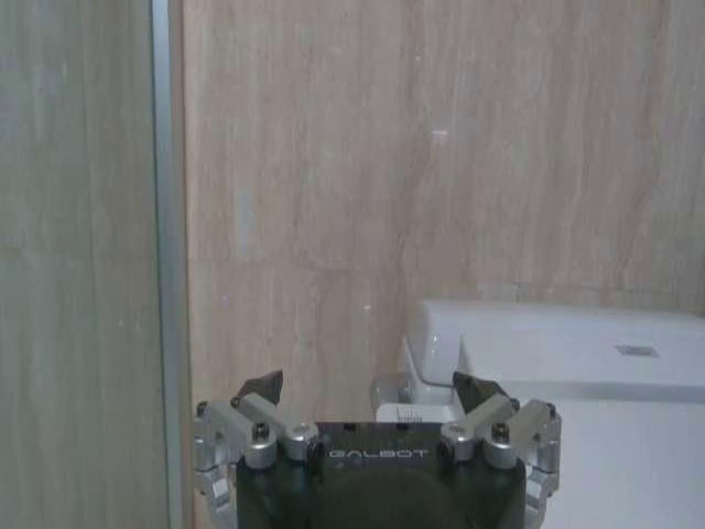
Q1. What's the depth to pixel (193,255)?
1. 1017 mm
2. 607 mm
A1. 2.

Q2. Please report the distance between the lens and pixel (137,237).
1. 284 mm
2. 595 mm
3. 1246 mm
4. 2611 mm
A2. 2.

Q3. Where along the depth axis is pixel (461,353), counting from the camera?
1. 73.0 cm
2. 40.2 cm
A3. 2.

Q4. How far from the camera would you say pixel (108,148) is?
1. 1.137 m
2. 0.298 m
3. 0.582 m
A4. 3.

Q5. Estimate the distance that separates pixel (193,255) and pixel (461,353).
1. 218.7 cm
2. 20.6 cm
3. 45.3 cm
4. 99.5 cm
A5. 3.

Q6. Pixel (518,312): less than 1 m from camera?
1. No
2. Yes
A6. 2.

